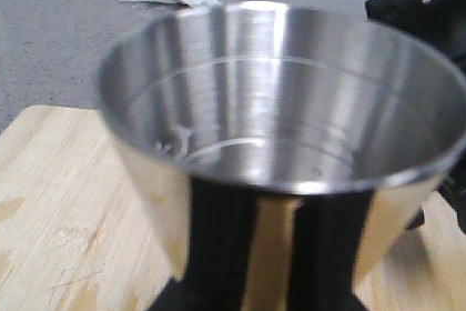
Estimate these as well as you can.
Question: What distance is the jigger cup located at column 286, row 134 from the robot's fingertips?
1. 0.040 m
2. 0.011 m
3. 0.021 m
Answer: 1.

